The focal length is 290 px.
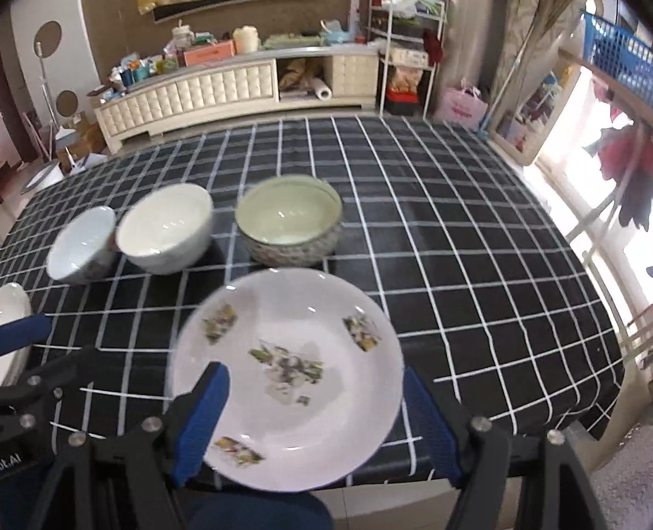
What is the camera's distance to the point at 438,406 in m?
0.078

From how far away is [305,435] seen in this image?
0.185 metres

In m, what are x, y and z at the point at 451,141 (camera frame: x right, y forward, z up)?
(0.248, 0.493, 0.251)

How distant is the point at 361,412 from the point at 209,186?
1.161ft

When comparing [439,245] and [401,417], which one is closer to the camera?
[401,417]

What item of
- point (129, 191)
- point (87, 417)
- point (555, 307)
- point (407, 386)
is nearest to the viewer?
point (407, 386)

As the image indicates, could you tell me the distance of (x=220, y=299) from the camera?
0.229m

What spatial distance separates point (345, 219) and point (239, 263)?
5.24 inches

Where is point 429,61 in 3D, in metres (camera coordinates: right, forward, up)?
(0.605, 1.273, 1.205)

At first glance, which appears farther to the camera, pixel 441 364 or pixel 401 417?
pixel 441 364

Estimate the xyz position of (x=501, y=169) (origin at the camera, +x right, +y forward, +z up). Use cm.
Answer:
(33.1, 44.6, 18.9)

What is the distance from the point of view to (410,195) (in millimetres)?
370

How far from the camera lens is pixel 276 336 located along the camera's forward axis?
236mm

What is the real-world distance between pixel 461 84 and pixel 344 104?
0.759 meters

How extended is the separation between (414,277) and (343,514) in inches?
21.94

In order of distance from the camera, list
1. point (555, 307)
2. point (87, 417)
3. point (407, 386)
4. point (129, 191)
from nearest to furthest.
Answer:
point (407, 386) < point (87, 417) < point (555, 307) < point (129, 191)

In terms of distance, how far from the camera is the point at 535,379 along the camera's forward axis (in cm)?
21.2

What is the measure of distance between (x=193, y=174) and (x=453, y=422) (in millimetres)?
458

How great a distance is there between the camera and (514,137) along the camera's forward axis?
152.9cm

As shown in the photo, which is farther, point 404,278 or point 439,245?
point 439,245

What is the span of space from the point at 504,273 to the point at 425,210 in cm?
12.9

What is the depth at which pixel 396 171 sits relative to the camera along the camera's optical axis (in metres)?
0.406

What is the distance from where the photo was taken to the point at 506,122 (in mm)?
1453
